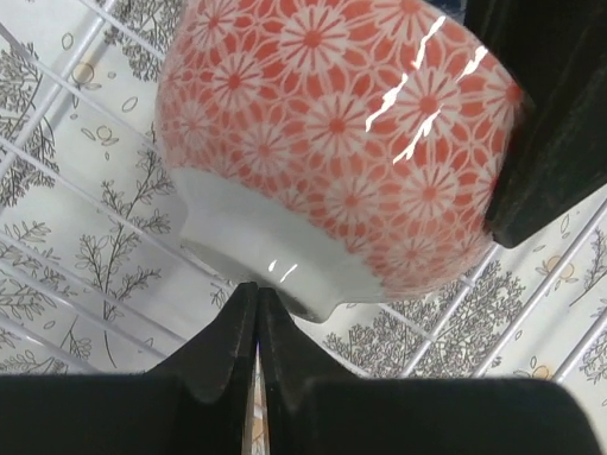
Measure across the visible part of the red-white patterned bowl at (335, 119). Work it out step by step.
Actual size ≈ 8.6 cm
Edge pixels: (157, 104), (494, 179)
Size in the image = √((494 - 157)² + (179 - 104)²) = 345 px
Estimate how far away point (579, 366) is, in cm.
25.4
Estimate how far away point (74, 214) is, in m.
0.205
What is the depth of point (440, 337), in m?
0.239
